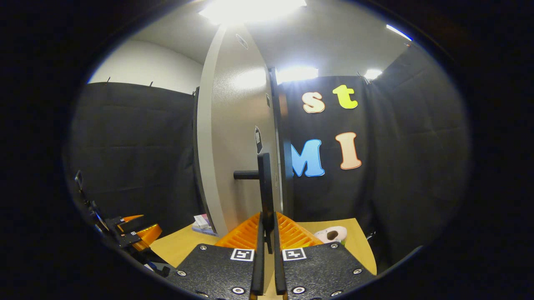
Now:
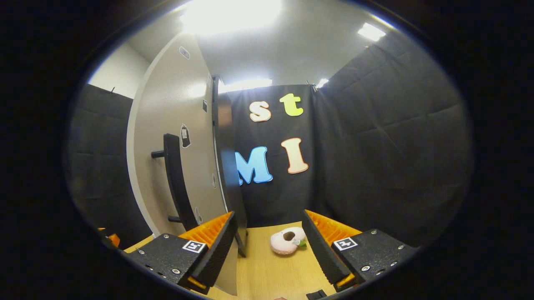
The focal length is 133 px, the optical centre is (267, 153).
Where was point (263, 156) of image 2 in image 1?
[316, 150]
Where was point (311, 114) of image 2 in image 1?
[365, 108]
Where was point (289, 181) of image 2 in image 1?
[340, 177]
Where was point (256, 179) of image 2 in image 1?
[308, 172]
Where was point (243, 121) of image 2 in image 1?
[297, 112]
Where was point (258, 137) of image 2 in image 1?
[312, 129]
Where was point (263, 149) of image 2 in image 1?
[317, 142]
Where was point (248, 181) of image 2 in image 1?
[299, 173]
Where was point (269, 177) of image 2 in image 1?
[321, 172]
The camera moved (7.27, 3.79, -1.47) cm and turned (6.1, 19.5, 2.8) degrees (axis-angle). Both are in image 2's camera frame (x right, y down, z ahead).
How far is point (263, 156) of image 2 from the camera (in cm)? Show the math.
Match in image 1: (316, 150)
Lens distortion: small
With the camera's turn undone = (316, 150) rotated by (-6.1, -19.5, -2.8) degrees = (269, 163)
Disparity in y = 163 - 156 = 7 px, too small to triangulate
Depth: about 100.6 cm
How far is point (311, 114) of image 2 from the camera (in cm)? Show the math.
Match in image 1: (365, 108)
Lens distortion: too large to triangulate
Depth: about 108.6 cm
